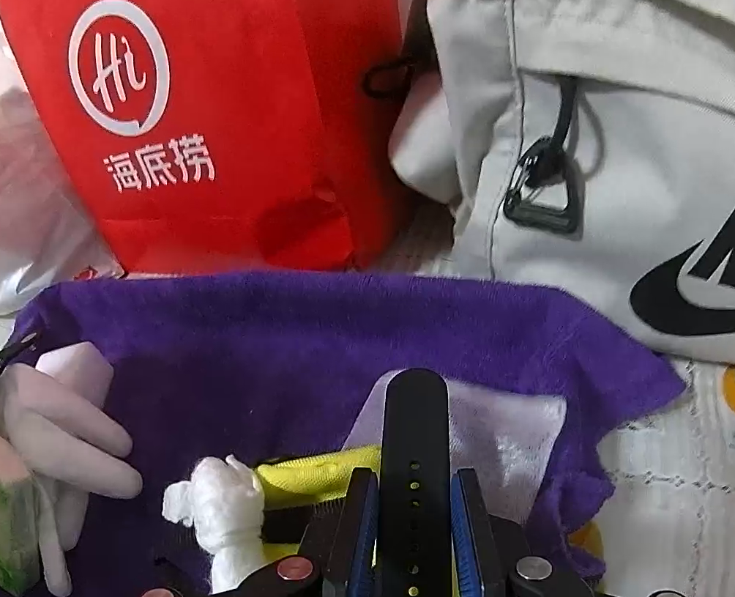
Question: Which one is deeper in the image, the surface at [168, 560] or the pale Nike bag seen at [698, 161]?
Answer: The surface at [168, 560].

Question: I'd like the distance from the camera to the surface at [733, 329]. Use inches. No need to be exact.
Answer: Approximately 6 inches.

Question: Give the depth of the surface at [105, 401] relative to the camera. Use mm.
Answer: Approximately 229 millimeters.

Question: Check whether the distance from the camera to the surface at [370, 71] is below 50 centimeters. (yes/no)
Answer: Yes.

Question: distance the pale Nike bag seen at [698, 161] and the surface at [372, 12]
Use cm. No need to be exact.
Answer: Approximately 18 centimeters.

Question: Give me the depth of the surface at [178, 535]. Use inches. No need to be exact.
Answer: Approximately 6 inches.

